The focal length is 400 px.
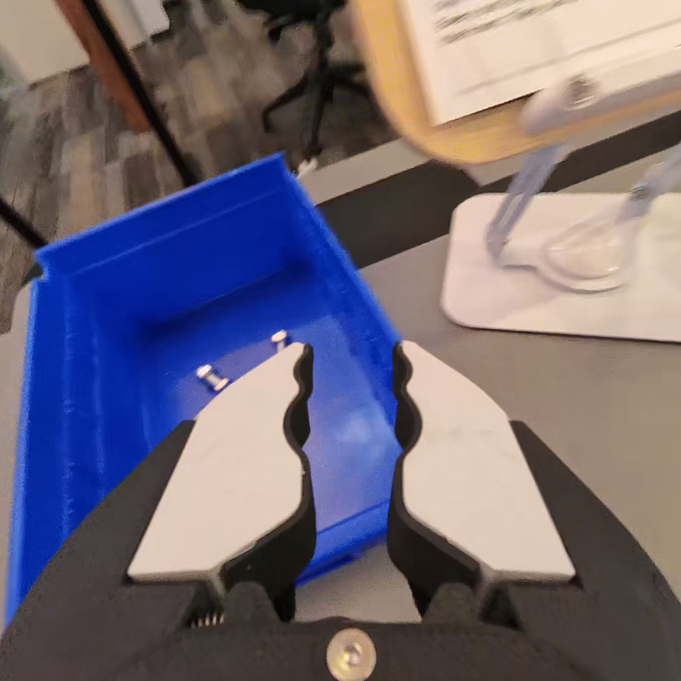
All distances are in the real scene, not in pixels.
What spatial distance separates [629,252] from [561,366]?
12.6cm

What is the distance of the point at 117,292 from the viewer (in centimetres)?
36.7

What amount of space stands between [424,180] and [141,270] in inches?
12.09

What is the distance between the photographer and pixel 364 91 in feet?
6.230

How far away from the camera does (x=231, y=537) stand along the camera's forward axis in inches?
2.52

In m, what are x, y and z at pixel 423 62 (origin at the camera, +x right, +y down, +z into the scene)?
(0.038, -0.122, 0.189)

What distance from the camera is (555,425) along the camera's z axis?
26.6 cm

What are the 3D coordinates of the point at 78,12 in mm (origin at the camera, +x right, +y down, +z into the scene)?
(-1154, -1428, 1964)

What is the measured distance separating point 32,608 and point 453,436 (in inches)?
3.06

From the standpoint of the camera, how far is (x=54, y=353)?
0.279 meters

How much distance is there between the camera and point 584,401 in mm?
272

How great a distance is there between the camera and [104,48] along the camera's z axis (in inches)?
81.49

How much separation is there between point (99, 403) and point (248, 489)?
0.875 ft

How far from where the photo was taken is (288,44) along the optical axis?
2725mm

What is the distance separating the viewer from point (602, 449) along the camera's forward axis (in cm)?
25.1

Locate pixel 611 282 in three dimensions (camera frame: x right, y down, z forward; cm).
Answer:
(22.0, -4.4, 31.8)

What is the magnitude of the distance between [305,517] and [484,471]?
0.119 feet

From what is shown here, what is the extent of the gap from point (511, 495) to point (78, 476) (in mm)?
256
